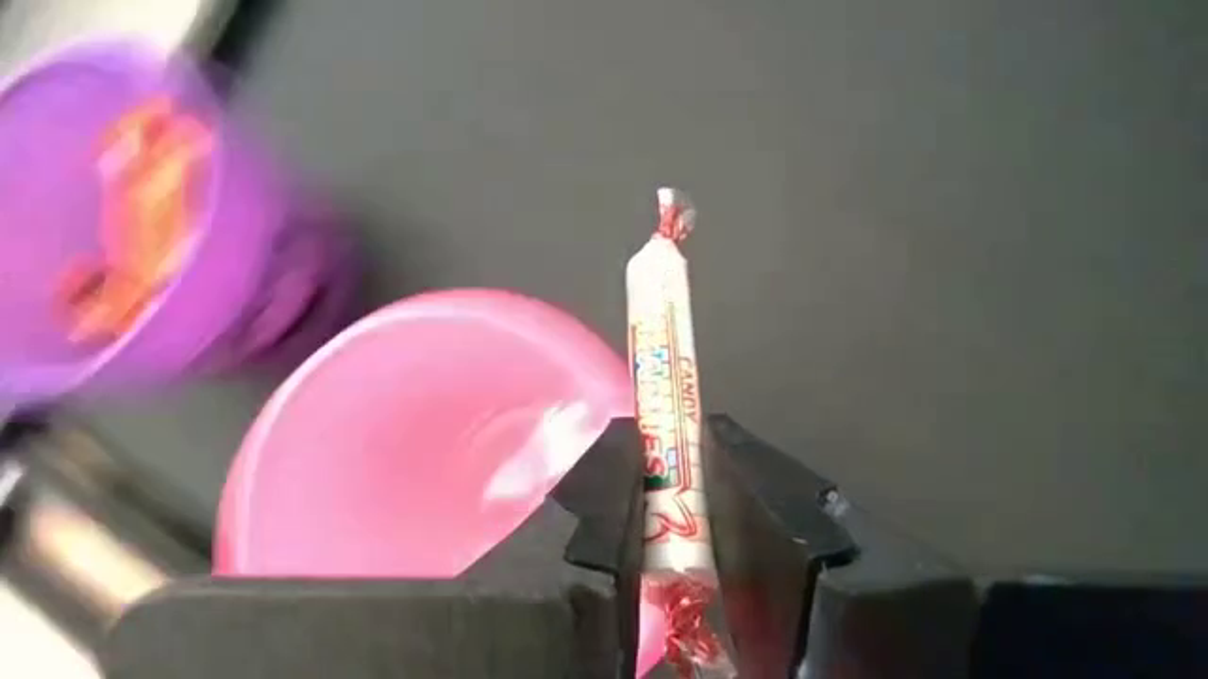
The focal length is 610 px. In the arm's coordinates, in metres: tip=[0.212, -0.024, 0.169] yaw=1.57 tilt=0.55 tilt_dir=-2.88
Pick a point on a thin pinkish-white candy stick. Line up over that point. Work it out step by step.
Thin pinkish-white candy stick: at (665, 380)
Where the gripper would land: (694, 455)
Offset right in the image ≈ 0.000 m
Offset up in the image ≈ 0.013 m
Image right, in the arm's axes = (cos(yaw), sin(yaw)) = (cos(1.57), sin(1.57)) = (0.001, 1.000)
Image up, in the arm's axes = (-sin(yaw), cos(yaw)) = (-1.000, 0.001)
Move = offset right · image right + offset up · image up = 0.000 · (0.001, 1.000) + 0.013 · (-1.000, 0.001) = (-0.013, 0.000) m
New position = tip + move = (0.212, -0.024) + (-0.013, 0.000) = (0.199, -0.024) m
Length of the move = √((-0.013)² + 0.000²) = 0.013 m
Lined up before moving (within 0.02 m)? 0.013 < 0.02, so yes
